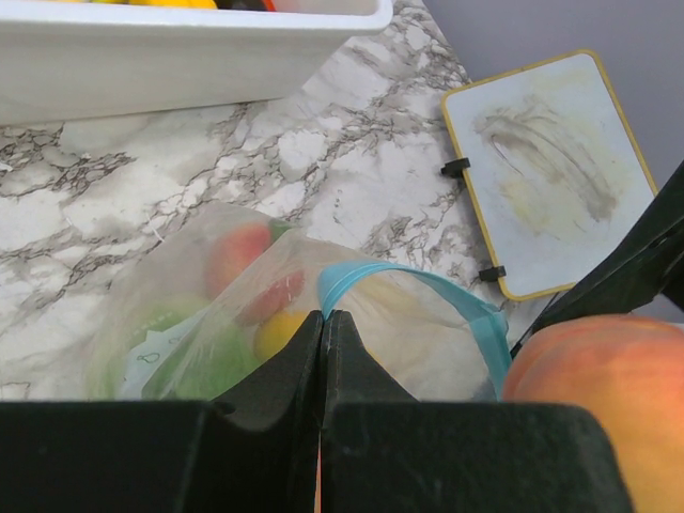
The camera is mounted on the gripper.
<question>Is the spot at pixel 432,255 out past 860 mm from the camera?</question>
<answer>no</answer>
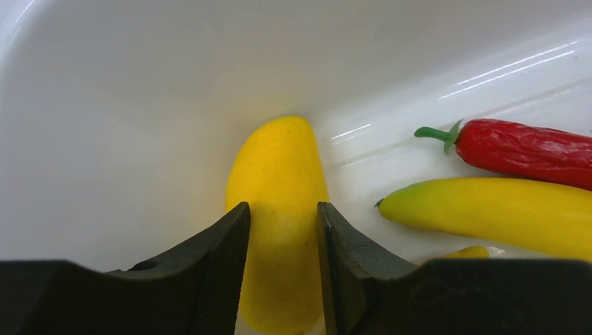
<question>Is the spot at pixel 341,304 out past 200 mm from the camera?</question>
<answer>no</answer>
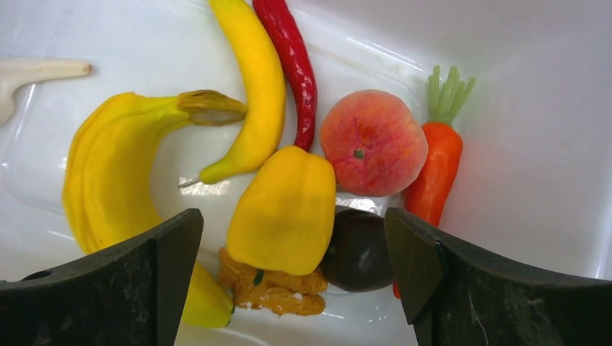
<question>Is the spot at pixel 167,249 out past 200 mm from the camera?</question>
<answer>no</answer>
